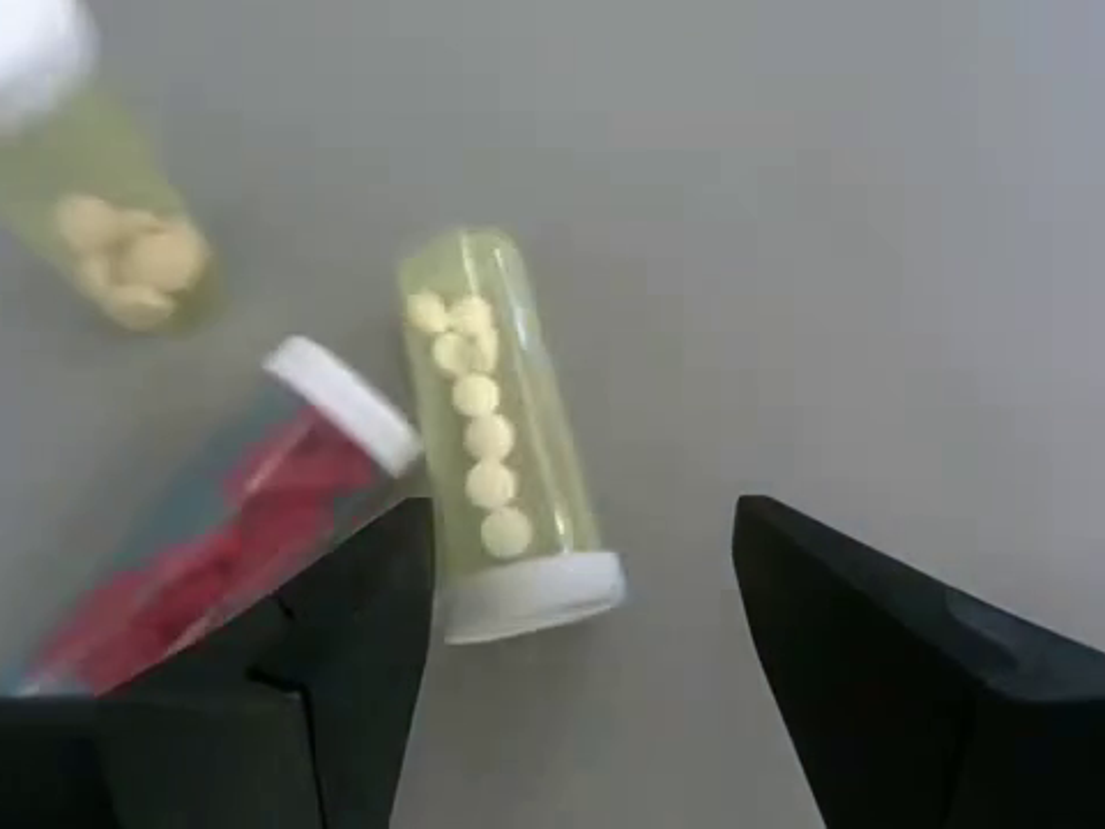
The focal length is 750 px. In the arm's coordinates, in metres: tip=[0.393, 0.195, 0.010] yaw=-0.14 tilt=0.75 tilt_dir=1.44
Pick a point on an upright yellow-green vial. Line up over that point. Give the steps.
Upright yellow-green vial: pixel (54, 160)
Where the gripper would land: (602, 541)
Error right in the picture ≈ -0.070 m
Error up in the picture ≈ 0.041 m
Picture right, in the arm's axes = (cos(yaw), sin(yaw)) = (cos(-0.14), sin(-0.14)) = (0.990, -0.140)
Picture up, in the arm's axes = (-sin(yaw), cos(yaw)) = (0.140, 0.990)
Move = error right × picture right + error up × picture up = -0.070 × (0.990, -0.140) + 0.041 × (0.140, 0.990) = (-0.064, 0.050) m
Target = tip + move = (0.393, 0.195) + (-0.064, 0.050) = (0.329, 0.245) m
Length of the move = √((-0.064)² + 0.050²) = 0.081 m
Lined up before the move (within 0.02 m)? 0.081 ≥ 0.02, so no
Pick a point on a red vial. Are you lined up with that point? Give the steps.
Red vial: pixel (215, 553)
Where the gripper would land: (602, 541)
Error right in the picture ≈ -0.056 m
Error up in the picture ≈ -0.003 m
Picture right, in the arm's axes = (cos(yaw), sin(yaw)) = (cos(-0.14), sin(-0.14)) = (0.990, -0.140)
Picture up, in the arm's axes = (-sin(yaw), cos(yaw)) = (0.140, 0.990)
Move = error right × picture right + error up × picture up = -0.056 × (0.990, -0.140) + (-0.003) × (0.140, 0.990) = (-0.056, 0.005) m
Target = tip + move = (0.393, 0.195) + (-0.056, 0.005) = (0.337, 0.200) m
Length of the move = √((-0.056)² + 0.005²) = 0.056 m
Lined up (within 0.02 m)? 0.056 ≥ 0.02, so no
